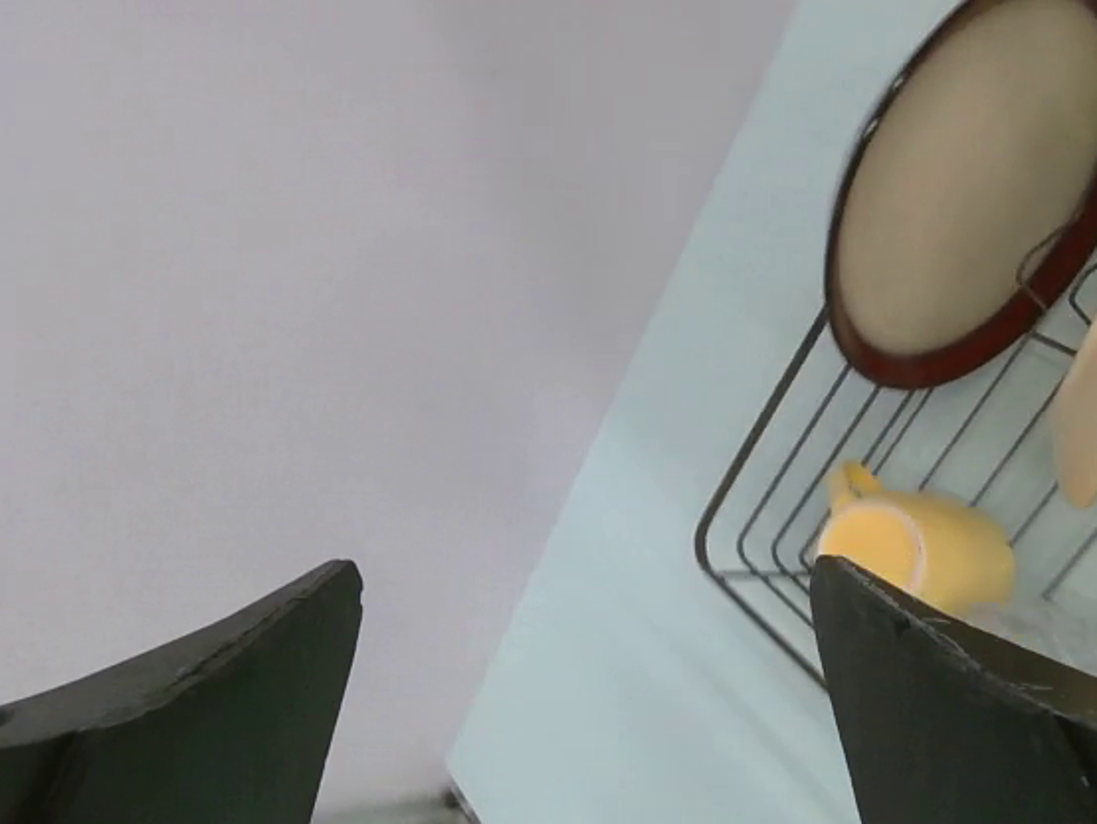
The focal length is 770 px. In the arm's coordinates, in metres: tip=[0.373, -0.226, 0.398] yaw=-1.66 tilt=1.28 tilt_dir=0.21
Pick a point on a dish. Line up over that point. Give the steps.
Dish: pixel (979, 153)
Spot straight below the gripper: (1082, 631)
Offset right in the picture: about 0.020 m, ignoring height (the point only appears left of the landing spot because of the viewpoint)
Offset up in the picture: about 0.219 m
Picture right, in the arm's axes = (cos(yaw), sin(yaw)) = (cos(-1.66), sin(-1.66)) = (-0.089, -0.996)
Picture up, in the arm's axes = (-sin(yaw), cos(yaw)) = (0.996, -0.089)
Move = offset right * picture right + offset up * picture up = 0.020 * (-0.089, -0.996) + 0.219 * (0.996, -0.089) = (0.216, -0.039) m
Goal = tip + move = (0.373, -0.226) + (0.216, -0.039) = (0.589, -0.265) m
Length of the move = sqrt(0.216^2 + (-0.039)^2) = 0.219 m
Lined up already (within 0.02 m)? 0.219 >= 0.02, so no
